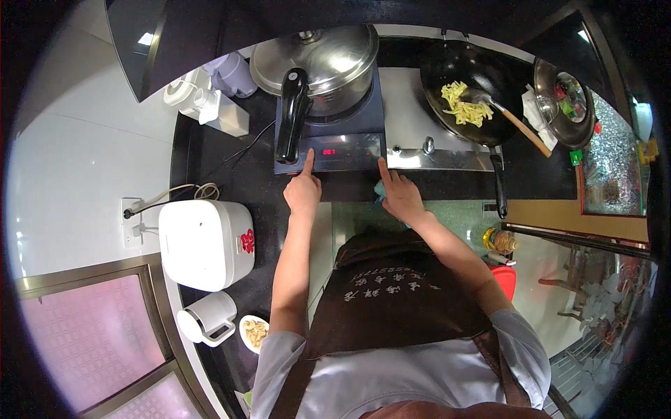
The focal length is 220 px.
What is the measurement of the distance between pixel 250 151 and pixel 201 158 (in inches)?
10.38

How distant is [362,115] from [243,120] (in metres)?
0.45

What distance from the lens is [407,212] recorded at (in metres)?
0.44

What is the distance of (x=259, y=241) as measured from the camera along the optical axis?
73.1 centimetres

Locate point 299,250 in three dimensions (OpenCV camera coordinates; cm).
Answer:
(-7.4, 8.6, 42.9)

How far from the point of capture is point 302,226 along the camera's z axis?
17.33 inches

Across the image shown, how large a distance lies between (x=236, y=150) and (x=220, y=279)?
1.597 ft

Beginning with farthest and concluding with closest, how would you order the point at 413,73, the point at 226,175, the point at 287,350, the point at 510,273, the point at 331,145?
the point at 510,273
the point at 226,175
the point at 413,73
the point at 331,145
the point at 287,350

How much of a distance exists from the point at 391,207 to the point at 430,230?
0.10 metres

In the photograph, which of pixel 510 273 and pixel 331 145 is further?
pixel 510 273

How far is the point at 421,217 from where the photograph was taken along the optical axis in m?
0.43

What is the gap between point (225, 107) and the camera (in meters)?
0.62

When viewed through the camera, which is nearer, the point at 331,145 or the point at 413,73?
the point at 331,145

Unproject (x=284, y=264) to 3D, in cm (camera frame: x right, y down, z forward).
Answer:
(-10.6, 11.7, 42.7)

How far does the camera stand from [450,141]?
62.3 centimetres

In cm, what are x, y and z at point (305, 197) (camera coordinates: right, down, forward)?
(-6.5, -2.2, 45.8)

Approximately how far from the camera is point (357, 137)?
1.735ft

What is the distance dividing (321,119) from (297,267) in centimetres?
38.4

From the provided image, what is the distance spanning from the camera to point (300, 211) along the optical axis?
0.45 meters

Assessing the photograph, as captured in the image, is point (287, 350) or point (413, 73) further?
point (413, 73)

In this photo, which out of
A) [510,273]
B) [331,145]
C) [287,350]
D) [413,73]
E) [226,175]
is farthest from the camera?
[510,273]

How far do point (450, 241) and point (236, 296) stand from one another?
0.77 metres

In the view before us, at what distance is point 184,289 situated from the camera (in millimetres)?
696
